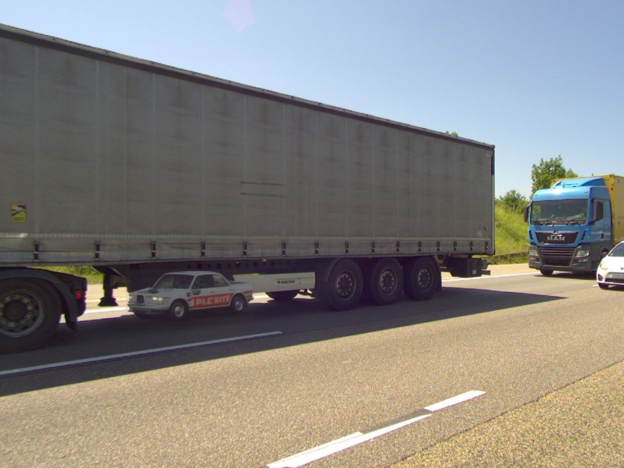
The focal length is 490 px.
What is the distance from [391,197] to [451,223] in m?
2.27

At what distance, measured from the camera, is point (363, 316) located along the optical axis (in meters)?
9.03

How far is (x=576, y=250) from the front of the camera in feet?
59.1

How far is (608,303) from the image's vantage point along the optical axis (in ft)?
35.3

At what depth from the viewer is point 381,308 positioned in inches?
392

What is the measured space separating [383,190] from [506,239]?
28191 millimetres

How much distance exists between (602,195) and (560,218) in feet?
5.47

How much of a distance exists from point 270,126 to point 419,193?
4.24 metres

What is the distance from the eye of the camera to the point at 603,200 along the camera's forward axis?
57.8 feet

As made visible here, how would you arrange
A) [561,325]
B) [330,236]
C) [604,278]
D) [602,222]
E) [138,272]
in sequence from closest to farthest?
[138,272]
[561,325]
[330,236]
[604,278]
[602,222]

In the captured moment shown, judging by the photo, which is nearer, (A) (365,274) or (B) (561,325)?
(B) (561,325)

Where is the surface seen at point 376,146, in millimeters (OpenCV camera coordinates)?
(1377, -1786, 10338)

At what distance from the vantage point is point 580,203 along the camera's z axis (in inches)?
785

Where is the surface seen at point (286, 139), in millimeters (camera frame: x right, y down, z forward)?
(-456, -1641, 8830)

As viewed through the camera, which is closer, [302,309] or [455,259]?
[302,309]

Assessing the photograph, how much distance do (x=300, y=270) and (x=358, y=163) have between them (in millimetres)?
2411

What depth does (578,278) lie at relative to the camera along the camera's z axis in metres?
17.2

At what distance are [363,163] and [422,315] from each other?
3.19 m

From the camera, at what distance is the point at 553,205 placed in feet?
65.5

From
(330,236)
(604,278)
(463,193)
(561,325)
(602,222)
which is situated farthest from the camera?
(602,222)

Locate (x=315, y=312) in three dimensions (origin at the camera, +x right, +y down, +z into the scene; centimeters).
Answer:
(8, 147, 950)

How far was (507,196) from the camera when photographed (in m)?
53.6

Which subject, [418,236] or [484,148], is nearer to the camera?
[418,236]
